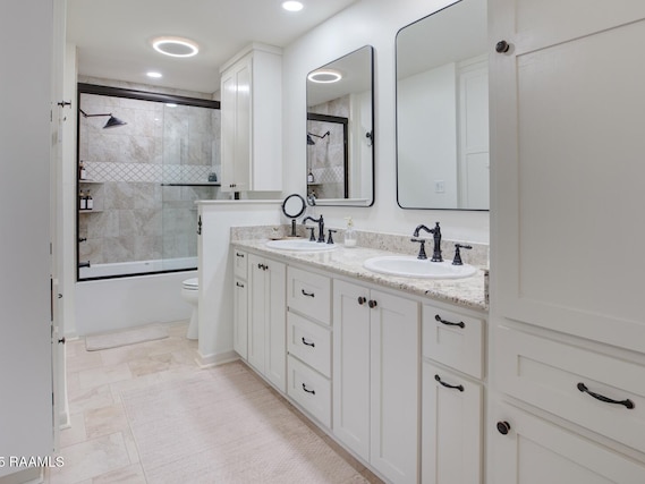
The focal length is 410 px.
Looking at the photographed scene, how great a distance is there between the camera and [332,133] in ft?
9.17

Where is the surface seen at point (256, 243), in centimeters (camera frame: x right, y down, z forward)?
(-45, 1, 285)

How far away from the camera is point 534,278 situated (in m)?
1.03

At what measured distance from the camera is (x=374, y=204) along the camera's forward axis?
2.53 m

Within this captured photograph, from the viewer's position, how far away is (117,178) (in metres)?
4.35

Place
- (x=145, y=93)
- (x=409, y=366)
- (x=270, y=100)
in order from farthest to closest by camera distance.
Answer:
(x=145, y=93)
(x=270, y=100)
(x=409, y=366)

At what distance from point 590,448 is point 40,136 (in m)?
1.99

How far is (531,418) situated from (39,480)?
1891mm

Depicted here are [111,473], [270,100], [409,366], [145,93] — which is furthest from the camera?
[145,93]

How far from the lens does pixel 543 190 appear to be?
1.00m

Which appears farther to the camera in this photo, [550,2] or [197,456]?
[197,456]

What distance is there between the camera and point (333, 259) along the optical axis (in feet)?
6.84

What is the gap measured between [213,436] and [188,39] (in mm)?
2863

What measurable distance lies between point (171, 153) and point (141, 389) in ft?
9.12

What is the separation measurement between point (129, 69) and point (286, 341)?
10.8 ft

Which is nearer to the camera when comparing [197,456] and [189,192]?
[197,456]

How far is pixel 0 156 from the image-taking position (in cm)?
148

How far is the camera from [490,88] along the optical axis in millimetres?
1124

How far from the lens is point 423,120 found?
214 cm

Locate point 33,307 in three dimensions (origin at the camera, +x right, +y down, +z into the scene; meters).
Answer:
(-1.10, 0.25, 1.58)

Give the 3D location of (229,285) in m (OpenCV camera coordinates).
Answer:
(-0.68, 0.32, 3.03)

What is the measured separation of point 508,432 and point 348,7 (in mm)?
2574

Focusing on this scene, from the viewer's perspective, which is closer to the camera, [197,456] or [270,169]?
[197,456]
